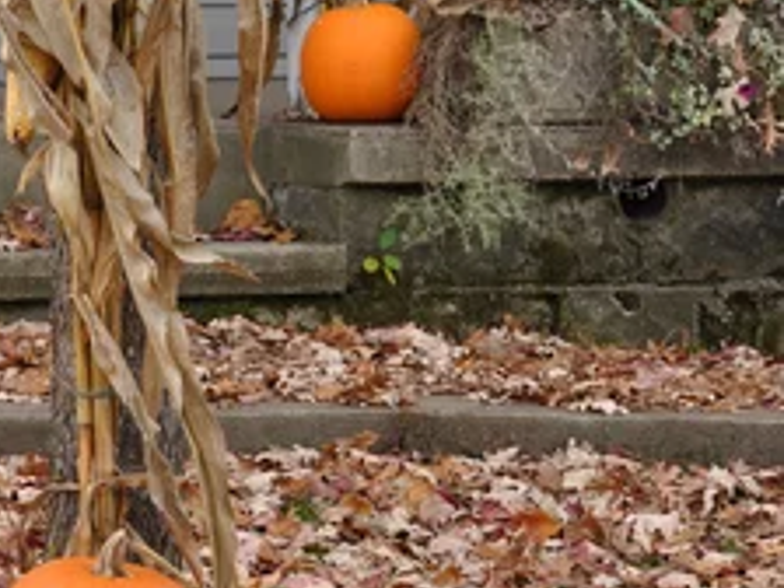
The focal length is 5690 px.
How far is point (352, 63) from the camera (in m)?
14.148
